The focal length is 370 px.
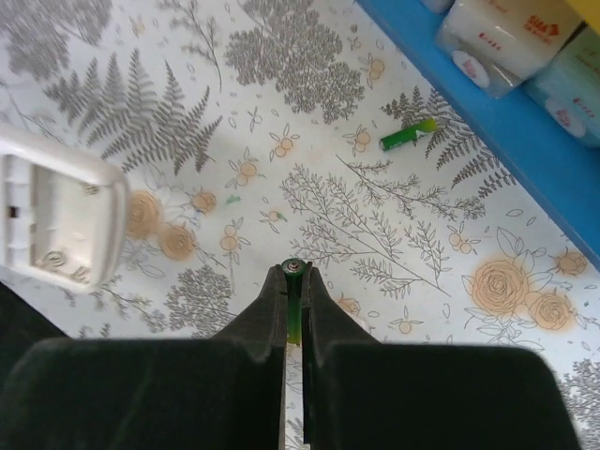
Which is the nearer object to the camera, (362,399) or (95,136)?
(362,399)

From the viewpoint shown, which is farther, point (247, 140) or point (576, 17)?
point (247, 140)

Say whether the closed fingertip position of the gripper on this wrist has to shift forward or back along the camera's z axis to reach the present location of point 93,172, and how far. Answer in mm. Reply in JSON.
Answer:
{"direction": "back", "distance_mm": 35}

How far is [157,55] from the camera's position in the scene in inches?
12.09

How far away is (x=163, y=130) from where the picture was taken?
303mm

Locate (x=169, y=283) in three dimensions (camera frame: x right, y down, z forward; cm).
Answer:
(-10.5, 4.4, 29.5)

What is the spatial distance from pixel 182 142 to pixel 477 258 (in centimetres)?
25.0

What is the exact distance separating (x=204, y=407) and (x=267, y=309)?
6.8 centimetres

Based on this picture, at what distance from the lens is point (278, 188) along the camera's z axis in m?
0.29

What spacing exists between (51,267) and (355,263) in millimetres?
203

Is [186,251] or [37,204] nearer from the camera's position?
[37,204]

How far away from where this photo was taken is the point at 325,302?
0.346 ft

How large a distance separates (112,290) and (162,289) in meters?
0.04

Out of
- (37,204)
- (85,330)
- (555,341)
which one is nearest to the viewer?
(37,204)

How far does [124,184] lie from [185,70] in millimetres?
220

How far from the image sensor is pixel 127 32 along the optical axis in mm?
310

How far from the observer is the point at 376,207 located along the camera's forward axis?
28.6cm

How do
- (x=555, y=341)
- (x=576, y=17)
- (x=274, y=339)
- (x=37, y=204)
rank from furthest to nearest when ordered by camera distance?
(x=555, y=341) > (x=576, y=17) > (x=37, y=204) > (x=274, y=339)

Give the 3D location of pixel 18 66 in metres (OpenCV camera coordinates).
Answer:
(-0.245, -0.141, 0.316)

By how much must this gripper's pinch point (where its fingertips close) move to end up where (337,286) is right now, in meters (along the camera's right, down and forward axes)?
(0.030, 0.025, 0.136)

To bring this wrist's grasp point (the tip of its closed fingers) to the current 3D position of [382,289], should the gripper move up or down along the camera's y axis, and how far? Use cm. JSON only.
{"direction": "down", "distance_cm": 2.7}

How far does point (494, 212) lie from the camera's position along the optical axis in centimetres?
27.9

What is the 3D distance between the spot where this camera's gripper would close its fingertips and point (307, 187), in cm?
15.1

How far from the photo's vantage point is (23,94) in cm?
31.4

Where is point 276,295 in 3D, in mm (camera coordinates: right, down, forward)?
(-7, 20, 111)

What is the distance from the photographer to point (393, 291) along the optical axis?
0.924 ft

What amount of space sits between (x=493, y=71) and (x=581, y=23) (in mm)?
50
